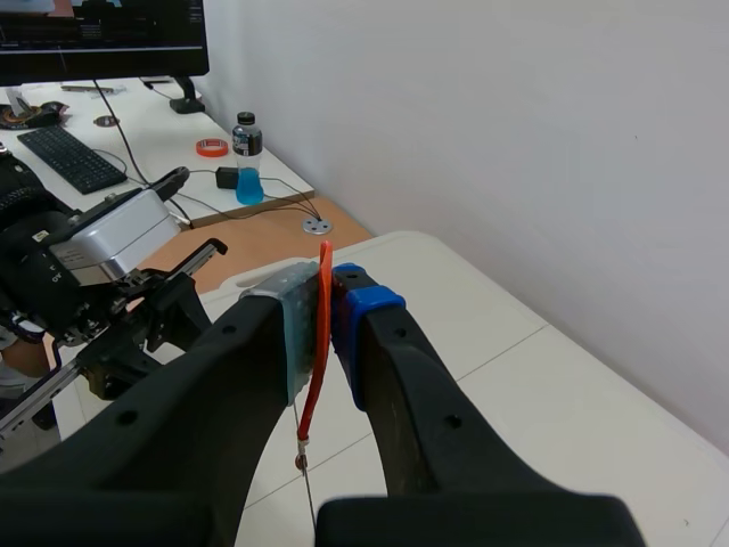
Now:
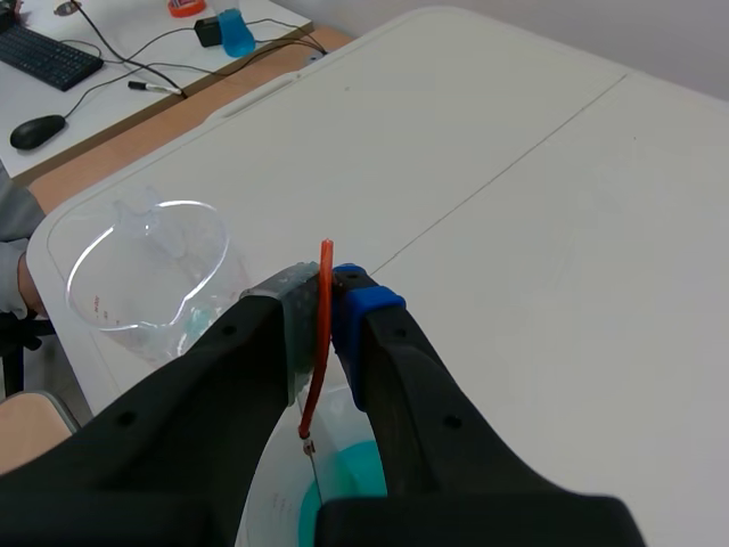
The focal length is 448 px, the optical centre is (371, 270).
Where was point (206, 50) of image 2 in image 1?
[220, 191]
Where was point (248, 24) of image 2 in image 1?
[261, 179]
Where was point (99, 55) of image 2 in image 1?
[125, 171]
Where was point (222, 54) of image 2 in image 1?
[233, 199]
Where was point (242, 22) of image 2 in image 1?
[257, 179]
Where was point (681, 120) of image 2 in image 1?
[576, 371]
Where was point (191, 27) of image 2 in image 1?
[213, 171]
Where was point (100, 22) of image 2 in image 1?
[133, 141]
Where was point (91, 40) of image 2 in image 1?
[121, 155]
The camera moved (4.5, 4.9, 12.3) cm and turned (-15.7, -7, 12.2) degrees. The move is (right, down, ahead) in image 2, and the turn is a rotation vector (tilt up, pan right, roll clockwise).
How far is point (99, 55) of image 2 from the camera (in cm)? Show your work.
Same point in image 1: (125, 171)
Lens distortion: small
Corrected for the turn = (125, 171) rotated by (15.7, 7, -12.2) degrees = (146, 95)
Shift in x = 146 - 99 = 47 px
Pixels from centre = 146 - 371 = -225 px
Depth = (focal length * move right - pixels from centre * move ahead) / shift = (448 * 4.5 - (-225) * 12.3) / 47 = (2016 - (-2767.5)) / 47 = 4783.5 / 47 = 101.8 cm
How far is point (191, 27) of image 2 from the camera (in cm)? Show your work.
Same point in image 1: (213, 171)
Lens distortion: small
Corrected for the turn = (213, 171) rotated by (15.7, 7, -12.2) degrees = (229, 72)
Shift in y = 72 - 27 = 45 px
Pixels from centre = 72 - 270 = -198 px
Depth = (focal length * move down - pixels from centre * move ahead) / shift = (448 * 4.9 - (-198) * 12.3) / 45 = (2195.2 - (-2435.4)) / 45 = 4630.6 / 45 = 102.9 cm
